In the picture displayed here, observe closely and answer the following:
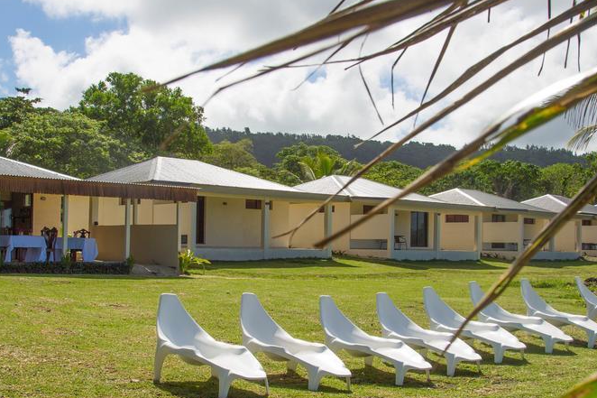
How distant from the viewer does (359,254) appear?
32.5m

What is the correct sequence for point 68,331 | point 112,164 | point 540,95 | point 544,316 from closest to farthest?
point 540,95 → point 68,331 → point 544,316 → point 112,164

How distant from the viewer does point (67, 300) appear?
1337 cm

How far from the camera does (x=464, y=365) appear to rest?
403 inches

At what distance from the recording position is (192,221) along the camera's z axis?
24.5 meters

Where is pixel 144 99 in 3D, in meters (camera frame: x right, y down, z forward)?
(-12.40, -7.94, 57.38)

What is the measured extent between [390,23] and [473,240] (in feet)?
132

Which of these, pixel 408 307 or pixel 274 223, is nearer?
pixel 408 307

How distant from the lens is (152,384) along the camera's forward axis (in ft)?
25.4

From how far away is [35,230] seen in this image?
26.5 meters

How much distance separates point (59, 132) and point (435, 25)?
1525 inches

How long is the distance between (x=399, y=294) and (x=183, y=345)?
11.3 metres

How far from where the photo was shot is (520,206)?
125ft

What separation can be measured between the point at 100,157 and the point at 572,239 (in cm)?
2831

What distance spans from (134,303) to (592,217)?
34.9m

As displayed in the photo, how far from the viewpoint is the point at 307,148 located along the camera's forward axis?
233 feet

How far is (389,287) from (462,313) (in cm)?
591

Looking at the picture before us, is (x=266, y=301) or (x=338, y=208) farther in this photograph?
(x=338, y=208)

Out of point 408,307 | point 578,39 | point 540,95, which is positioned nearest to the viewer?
point 540,95

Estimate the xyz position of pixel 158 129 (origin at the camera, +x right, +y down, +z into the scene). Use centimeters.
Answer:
(-1098, -539, 5563)

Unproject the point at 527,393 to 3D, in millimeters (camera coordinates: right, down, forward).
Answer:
(2540, 2171, 7855)

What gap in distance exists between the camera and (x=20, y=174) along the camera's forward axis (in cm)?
2121

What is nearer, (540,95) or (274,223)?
(540,95)
